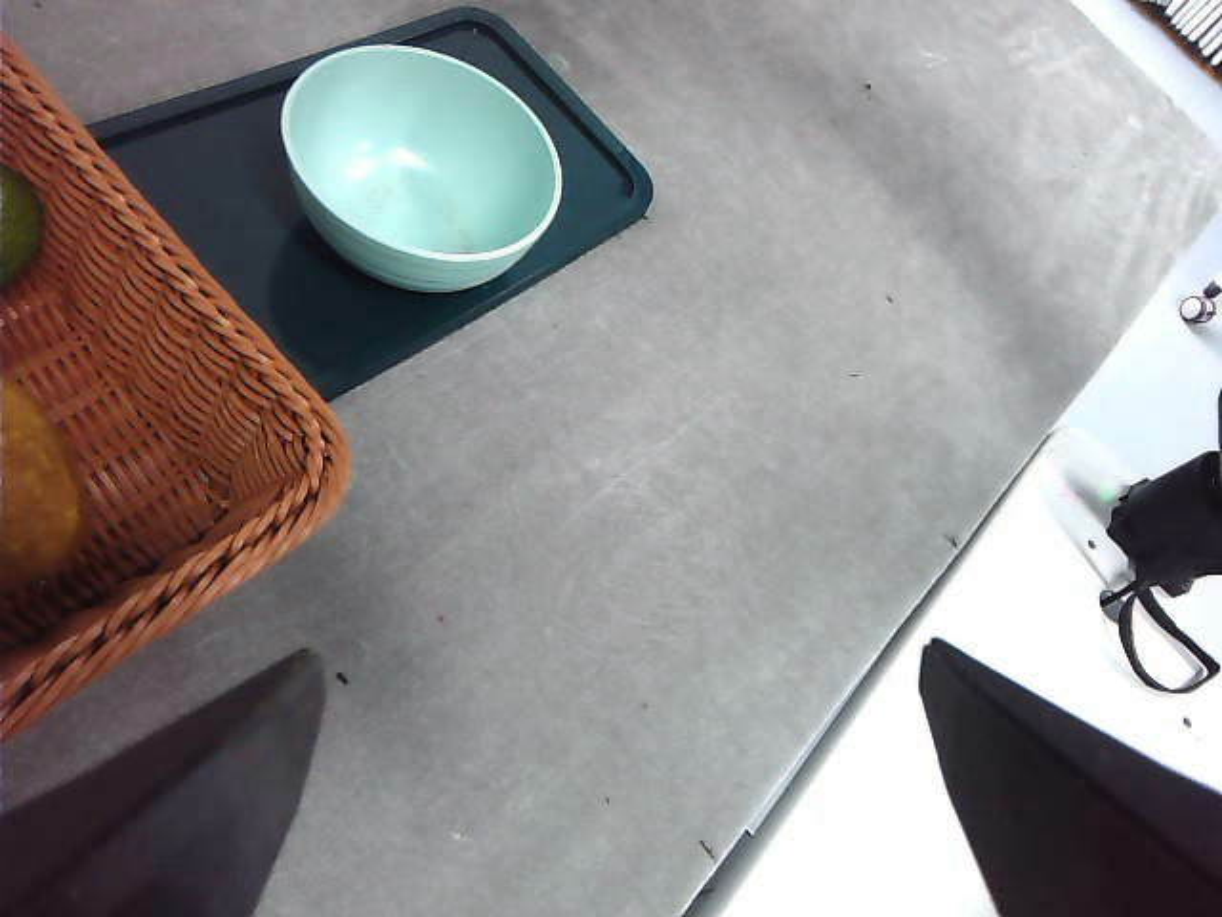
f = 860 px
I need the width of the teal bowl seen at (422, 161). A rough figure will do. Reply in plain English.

Measured across, the teal bowl seen at (422, 161) comes to 12 centimeters.

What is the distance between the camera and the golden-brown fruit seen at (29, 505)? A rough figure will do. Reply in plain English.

The golden-brown fruit seen at (29, 505) appears at a camera distance of 27 centimeters.

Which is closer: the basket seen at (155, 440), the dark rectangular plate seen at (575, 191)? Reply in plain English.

The basket seen at (155, 440) and the dark rectangular plate seen at (575, 191) differ in depth, and the closer of them is the basket.

